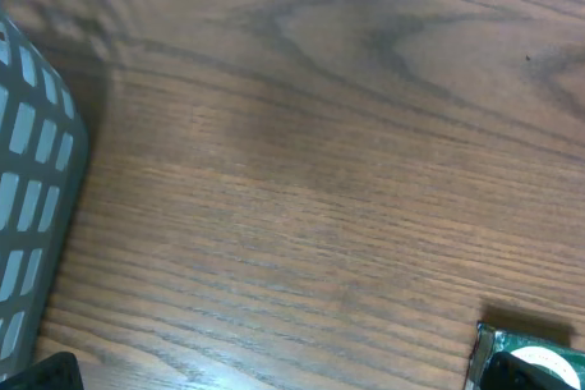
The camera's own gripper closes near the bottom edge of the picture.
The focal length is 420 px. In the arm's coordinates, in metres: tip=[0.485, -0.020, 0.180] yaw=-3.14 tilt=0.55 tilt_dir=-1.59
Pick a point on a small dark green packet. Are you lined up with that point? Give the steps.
Small dark green packet: at (569, 363)
Where the gripper would land: (273, 305)
Error right in the picture: about 0.178 m
Error up in the picture: about -0.030 m
Picture right, in the arm's axes = (cos(yaw), sin(yaw)) = (cos(-3.14), sin(-3.14)) = (-1.000, -0.002)
Picture up, in the arm's axes = (-sin(yaw), cos(yaw)) = (0.002, -1.000)
Move = error right * picture right + error up * picture up = 0.178 * (-1.000, -0.002) + (-0.030) * (0.002, -1.000) = (-0.178, 0.030) m
Target = tip + move = (0.485, -0.020) + (-0.178, 0.030) = (0.307, 0.010) m
Length of the move = sqrt((-0.178)^2 + 0.030^2) = 0.181 m
Lined up (within 0.02 m)? 0.181 >= 0.02, so no
